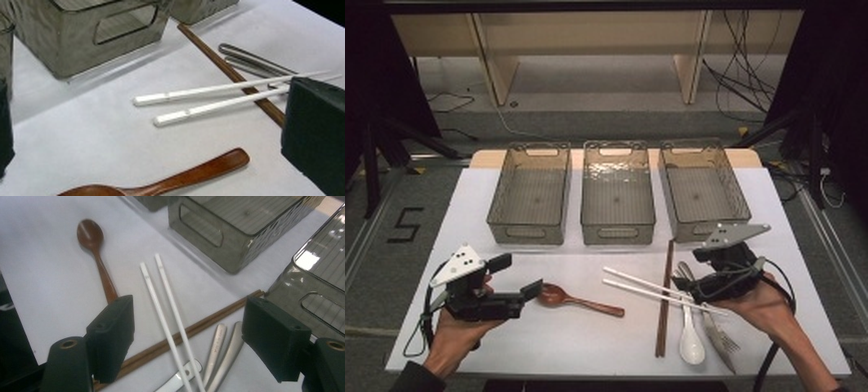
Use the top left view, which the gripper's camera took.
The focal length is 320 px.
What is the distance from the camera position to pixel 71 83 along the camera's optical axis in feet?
0.966

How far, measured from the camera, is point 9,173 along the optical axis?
217mm

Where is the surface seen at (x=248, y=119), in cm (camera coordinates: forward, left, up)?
(33.6, -7.3, -2.0)

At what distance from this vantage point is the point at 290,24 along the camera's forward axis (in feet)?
1.702

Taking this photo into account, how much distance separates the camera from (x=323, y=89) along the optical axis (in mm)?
90

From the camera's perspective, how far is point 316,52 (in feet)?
1.561

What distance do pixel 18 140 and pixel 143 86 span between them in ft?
0.431

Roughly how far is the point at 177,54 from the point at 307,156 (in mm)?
296

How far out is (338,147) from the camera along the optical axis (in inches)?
3.27

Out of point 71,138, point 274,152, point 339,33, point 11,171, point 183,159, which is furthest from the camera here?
point 339,33

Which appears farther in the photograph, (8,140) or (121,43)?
(121,43)

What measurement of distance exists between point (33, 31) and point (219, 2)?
10.61 inches

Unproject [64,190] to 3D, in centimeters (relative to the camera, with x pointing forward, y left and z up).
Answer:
(22.3, 7.6, -6.5)

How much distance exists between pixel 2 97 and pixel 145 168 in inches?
7.32

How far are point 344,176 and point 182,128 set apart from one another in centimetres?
22.0

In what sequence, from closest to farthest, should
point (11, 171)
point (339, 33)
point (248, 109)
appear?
point (11, 171) < point (248, 109) < point (339, 33)

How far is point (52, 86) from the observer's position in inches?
11.22

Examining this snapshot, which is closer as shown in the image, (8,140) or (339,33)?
(8,140)

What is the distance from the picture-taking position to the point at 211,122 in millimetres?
317

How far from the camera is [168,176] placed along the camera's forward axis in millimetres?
260

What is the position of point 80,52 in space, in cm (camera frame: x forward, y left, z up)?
(28.6, 8.4, 4.1)

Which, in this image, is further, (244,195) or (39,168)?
(244,195)

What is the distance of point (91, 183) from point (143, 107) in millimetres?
93
